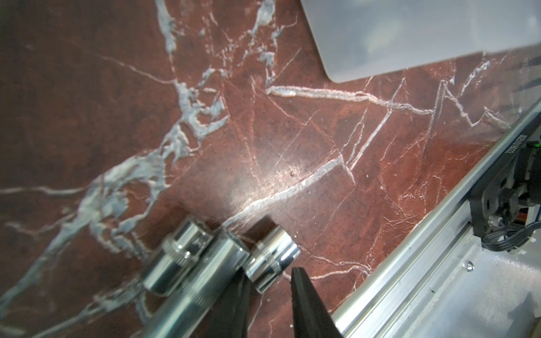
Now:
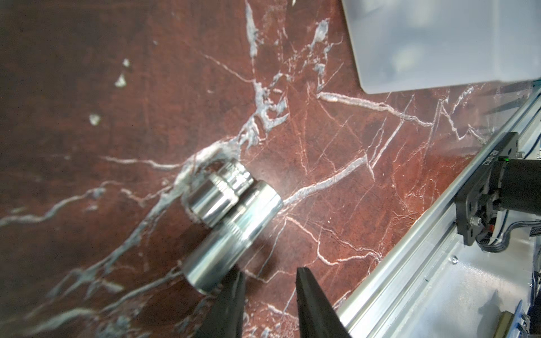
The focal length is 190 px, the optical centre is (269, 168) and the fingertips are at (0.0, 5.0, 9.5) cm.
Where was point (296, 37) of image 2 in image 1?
[230, 23]
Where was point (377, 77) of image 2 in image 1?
[343, 63]
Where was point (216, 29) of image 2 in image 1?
[115, 23]
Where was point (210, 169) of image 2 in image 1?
[126, 190]
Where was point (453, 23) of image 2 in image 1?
out of view
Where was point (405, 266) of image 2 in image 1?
[405, 276]
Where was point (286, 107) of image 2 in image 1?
[224, 109]
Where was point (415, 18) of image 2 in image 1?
out of view
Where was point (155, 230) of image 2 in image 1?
[59, 265]
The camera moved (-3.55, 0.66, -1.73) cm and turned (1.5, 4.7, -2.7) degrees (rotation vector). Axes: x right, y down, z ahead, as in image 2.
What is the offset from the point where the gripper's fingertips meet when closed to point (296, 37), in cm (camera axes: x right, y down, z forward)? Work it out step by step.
Match in image 1: (230, 23)
Lens distortion: small
With the camera's turn undone = (230, 23) rotated by (-1.5, -4.7, 2.7) degrees = (221, 26)
Disparity in x = 221 − 296 = -75 px
Pixels from centre = 221 − 269 = -48 px
Depth = (focal length × move right − pixels from centre × move ahead) / disparity = (190 × (-3.55) − (-48) × (-1.73)) / (-75) = (-674.5 − 83.04) / (-75) = -757.54 / (-75) = 10.1 cm
Right of the camera ≈ 1.4 cm
Down from the camera ≈ -6.5 cm
From the fingertips = (right, down, depth) − fingertips = (1.4, -6.5, 10.1) − (0.0, 5.0, 9.5) = (1.4, -11.5, 0.6) cm
If I closed now, would that point be between the fingertips? no
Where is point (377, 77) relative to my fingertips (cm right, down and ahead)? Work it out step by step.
Match in image 1: (343, 63)
Lens distortion: small
With the camera's turn undone = (343, 63) rotated by (-1.5, -4.7, 2.7) degrees = (329, 75)
Disparity in x = 329 − 377 = -48 px
Pixels from centre = 329 − 269 = 60 px
Depth = (focal length × move right − pixels from centre × move ahead) / disparity = (190 × (-3.55) − 60 × (-1.73)) / (-48) = (-674.5 − (-103.8)) / (-48) = -570.7 / (-48) = 11.9 cm
Right of the camera ≈ 6.8 cm
Down from the camera ≈ -5.4 cm
From the fingertips = (right, down, depth) − fingertips = (6.8, -5.4, 11.9) − (0.0, 5.0, 9.5) = (6.8, -10.4, 2.4) cm
If I closed now, would that point be between the fingertips? no
